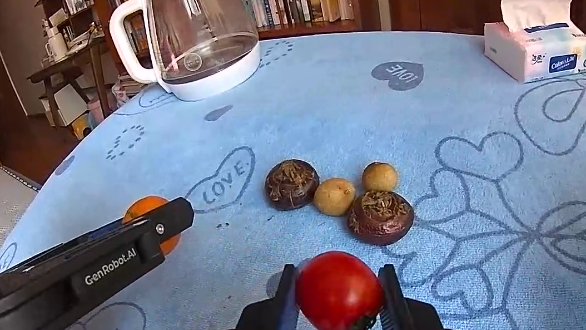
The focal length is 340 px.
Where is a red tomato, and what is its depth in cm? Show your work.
Position in the image: (338, 291)
Endpoints: (311, 322), (367, 266)
Span in pixels = sqrt((367 - 311)**2 + (322 - 266)**2) = 79 px
True span ~ 2.6 cm
Distance = focal length * true span / span in pixels = 340 * 2.6 / 79 = 11.2 cm
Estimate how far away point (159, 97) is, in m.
0.452
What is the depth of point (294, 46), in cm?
49.2
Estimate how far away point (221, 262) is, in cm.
22.7
